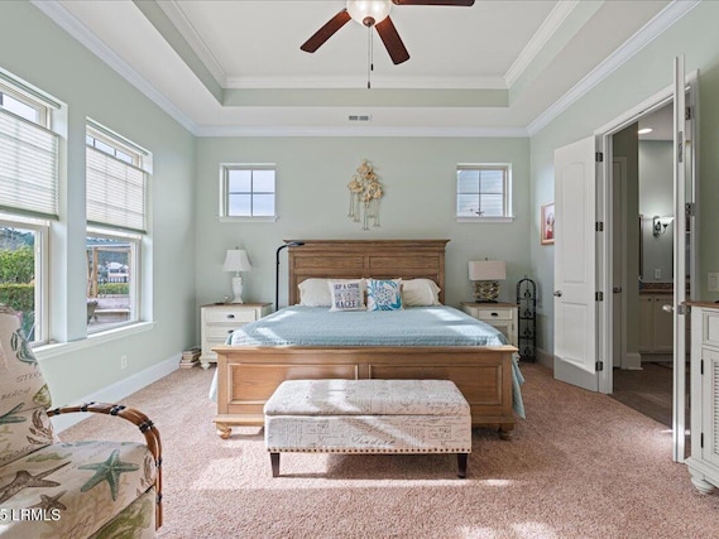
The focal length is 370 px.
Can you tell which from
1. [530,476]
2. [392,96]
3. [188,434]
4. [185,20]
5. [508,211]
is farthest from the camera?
[508,211]

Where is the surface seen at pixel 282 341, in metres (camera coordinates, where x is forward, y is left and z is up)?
(2.62, 0.54, -0.51)

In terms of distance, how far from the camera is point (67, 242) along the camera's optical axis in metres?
2.79

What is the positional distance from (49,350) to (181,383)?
4.59 feet

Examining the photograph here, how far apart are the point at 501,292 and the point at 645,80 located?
8.85ft

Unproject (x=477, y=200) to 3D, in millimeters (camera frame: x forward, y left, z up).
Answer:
(5011, -1604, 947)

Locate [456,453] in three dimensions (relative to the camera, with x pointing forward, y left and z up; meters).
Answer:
(2.12, -0.56, -1.06)

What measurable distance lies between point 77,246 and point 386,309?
8.93 feet

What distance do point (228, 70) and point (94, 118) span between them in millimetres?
1546

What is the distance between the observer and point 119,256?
363cm

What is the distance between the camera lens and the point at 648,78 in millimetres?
2871

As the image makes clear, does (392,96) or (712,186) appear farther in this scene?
(392,96)

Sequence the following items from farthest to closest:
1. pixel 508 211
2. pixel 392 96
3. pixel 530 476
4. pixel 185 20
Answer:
pixel 508 211 → pixel 392 96 → pixel 185 20 → pixel 530 476

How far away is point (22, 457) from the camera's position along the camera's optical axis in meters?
1.46

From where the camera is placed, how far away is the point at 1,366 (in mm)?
1546

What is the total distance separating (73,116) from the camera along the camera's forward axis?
2817 mm

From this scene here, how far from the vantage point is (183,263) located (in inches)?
181

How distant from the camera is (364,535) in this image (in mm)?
1635

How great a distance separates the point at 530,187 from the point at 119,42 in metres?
4.67

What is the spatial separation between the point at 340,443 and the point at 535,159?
4.34 metres

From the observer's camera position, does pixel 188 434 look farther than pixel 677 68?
Yes

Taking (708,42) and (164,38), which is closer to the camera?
(708,42)

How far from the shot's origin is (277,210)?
489cm
